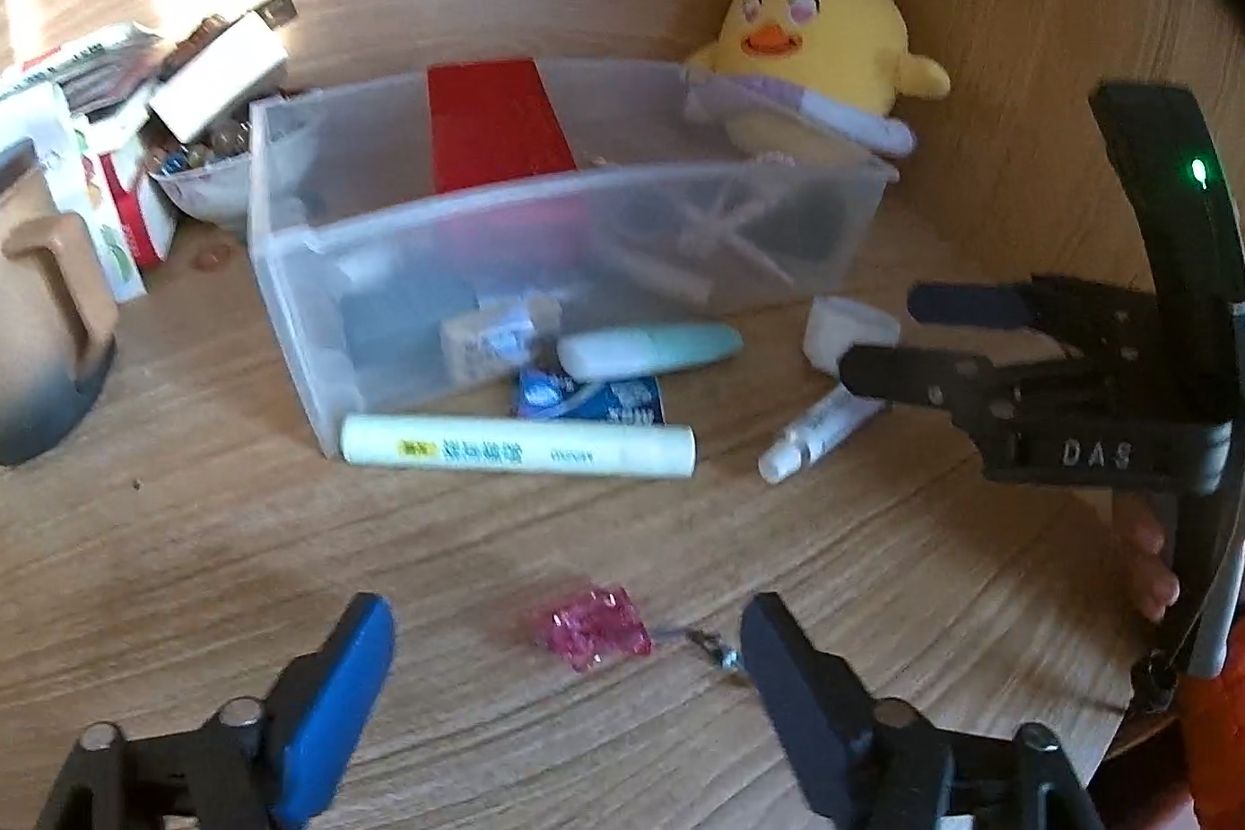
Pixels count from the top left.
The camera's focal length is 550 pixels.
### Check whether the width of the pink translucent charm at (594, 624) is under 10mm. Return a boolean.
false

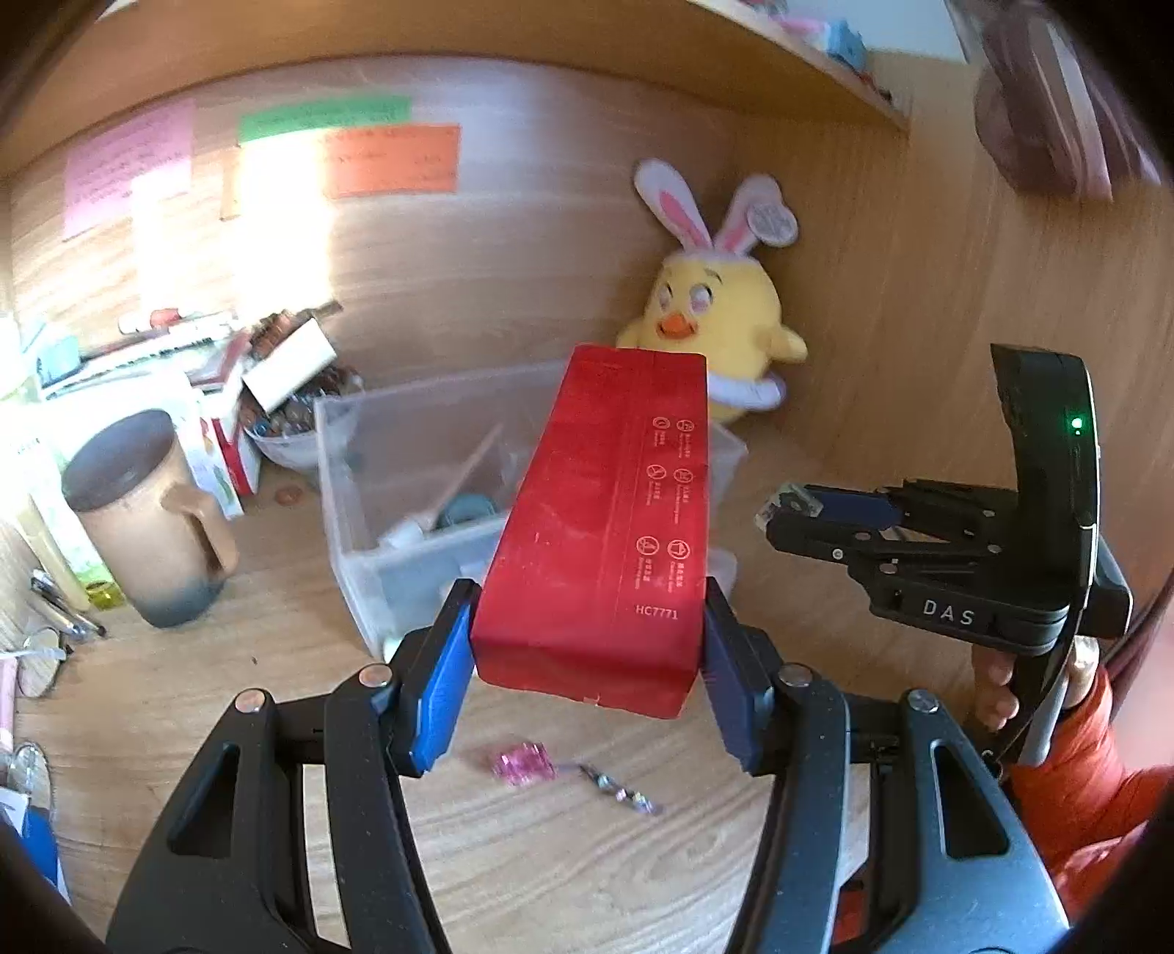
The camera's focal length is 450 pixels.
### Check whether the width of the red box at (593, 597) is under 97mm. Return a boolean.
true

